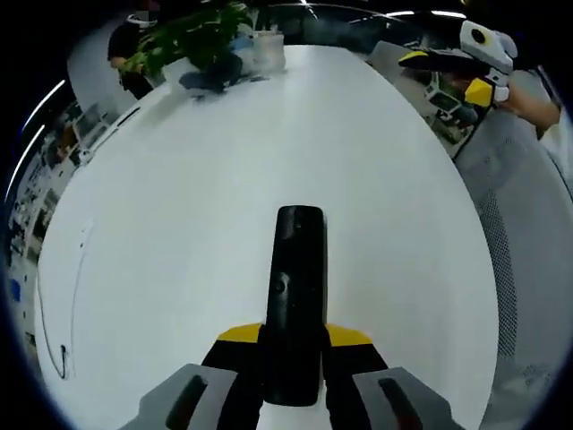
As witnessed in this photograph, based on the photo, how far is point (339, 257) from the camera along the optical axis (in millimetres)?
146

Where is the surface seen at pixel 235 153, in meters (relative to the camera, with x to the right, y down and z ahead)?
(-0.076, -0.095, 0.208)

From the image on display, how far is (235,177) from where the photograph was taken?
0.19 metres

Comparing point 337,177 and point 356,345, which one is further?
point 337,177

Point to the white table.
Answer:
(179,224)

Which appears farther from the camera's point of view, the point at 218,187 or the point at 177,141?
the point at 177,141

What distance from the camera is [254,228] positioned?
6.28 inches

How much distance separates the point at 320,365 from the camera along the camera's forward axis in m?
0.09

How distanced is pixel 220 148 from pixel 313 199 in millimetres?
146

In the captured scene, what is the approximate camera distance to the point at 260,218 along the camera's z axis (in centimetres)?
16.5

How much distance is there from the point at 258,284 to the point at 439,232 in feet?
0.59

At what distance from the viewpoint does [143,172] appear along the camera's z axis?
0.690 feet

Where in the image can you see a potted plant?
(192, 36)

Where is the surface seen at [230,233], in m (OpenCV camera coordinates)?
(-0.058, 0.001, 0.158)

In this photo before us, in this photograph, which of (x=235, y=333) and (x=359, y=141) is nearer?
(x=235, y=333)

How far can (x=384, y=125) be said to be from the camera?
0.24 metres

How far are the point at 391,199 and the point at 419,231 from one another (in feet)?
0.14

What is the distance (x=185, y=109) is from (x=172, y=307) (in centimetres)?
40.6

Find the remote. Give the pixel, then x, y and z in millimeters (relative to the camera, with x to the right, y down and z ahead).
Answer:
[294,296], at (-2, 39, 112)

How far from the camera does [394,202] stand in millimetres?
170
